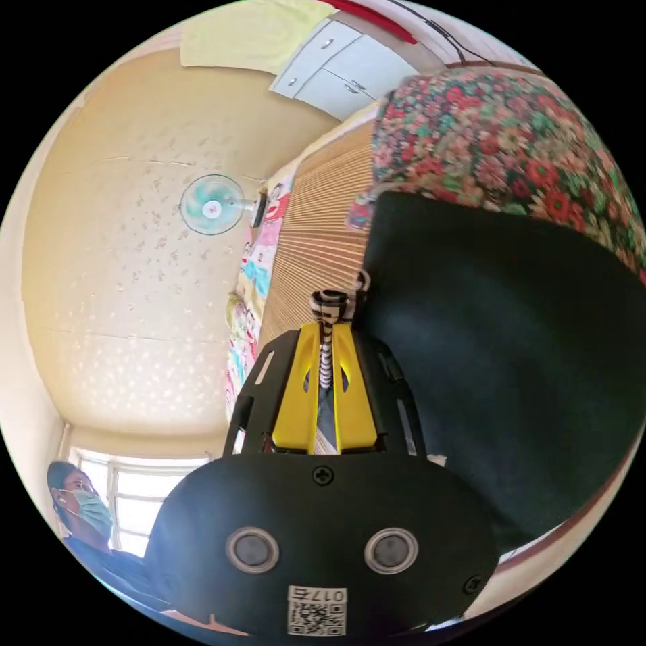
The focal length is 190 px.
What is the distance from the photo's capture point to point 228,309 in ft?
4.36

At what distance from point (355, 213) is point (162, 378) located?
83.85 inches

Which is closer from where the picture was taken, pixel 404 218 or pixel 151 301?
pixel 404 218

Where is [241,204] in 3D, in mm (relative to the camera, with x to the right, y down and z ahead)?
(-520, -768, 1026)

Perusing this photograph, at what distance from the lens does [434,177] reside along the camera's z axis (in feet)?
0.48

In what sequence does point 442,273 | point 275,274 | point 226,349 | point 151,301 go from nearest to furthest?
1. point 442,273
2. point 275,274
3. point 151,301
4. point 226,349

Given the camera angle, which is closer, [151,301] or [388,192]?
[388,192]

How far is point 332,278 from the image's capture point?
0.41 m

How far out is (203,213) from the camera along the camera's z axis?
3.013 ft

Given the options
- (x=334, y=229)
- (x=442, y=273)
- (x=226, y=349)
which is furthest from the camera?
(x=226, y=349)

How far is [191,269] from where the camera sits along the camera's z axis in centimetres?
126.7

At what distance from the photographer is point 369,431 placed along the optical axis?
6.2cm

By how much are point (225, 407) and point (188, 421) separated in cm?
52.8

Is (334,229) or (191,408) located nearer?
(334,229)

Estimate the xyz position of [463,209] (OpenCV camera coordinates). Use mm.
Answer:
(107, -87, 106)

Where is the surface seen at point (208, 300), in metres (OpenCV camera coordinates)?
(-0.967, -0.198, 1.431)

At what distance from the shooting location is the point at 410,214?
0.482 feet

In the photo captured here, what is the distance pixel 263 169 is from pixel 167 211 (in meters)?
0.82

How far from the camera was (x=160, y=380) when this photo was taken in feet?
4.66

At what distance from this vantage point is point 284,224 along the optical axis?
0.70m

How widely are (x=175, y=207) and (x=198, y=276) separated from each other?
58.8 centimetres

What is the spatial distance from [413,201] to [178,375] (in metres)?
2.14

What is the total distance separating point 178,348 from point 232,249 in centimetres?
102.1
